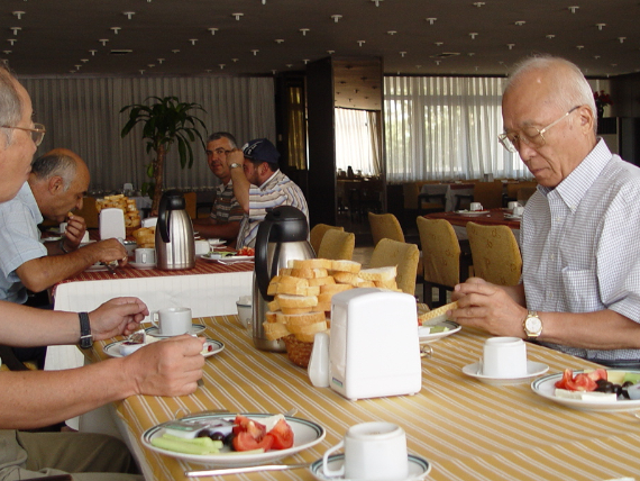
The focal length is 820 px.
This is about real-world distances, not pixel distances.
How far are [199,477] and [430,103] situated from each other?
16.6m

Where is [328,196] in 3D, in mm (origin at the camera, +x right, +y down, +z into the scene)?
(141, -746, 13767)

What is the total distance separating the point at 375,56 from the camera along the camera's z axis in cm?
1339

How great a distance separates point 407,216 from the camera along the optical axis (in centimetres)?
1588

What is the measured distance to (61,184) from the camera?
13.1 ft

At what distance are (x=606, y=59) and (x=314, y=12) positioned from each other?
298 inches

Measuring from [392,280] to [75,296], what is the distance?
201 centimetres

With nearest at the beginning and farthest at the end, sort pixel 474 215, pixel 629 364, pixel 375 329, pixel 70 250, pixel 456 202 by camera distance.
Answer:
pixel 375 329 → pixel 629 364 → pixel 70 250 → pixel 474 215 → pixel 456 202

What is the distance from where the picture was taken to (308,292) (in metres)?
1.67

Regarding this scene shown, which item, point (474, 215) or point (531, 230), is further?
point (474, 215)

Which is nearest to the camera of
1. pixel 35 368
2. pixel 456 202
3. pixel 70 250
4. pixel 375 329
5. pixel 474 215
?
pixel 375 329

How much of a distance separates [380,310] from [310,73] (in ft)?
43.2

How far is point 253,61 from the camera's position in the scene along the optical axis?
45.8ft

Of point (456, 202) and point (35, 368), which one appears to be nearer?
point (35, 368)

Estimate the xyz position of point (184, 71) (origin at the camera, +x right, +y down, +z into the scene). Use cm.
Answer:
(-253, -316, 1525)

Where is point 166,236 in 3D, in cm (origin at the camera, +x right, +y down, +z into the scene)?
(-68, -2, 361)

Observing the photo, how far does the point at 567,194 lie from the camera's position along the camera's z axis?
208 cm

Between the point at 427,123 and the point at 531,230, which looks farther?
the point at 427,123

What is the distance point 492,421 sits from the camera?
1.32 metres

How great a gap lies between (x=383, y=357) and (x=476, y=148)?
54.0ft

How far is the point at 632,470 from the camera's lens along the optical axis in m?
1.07

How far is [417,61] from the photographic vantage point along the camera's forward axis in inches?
571

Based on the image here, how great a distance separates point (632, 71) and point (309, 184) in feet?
25.4
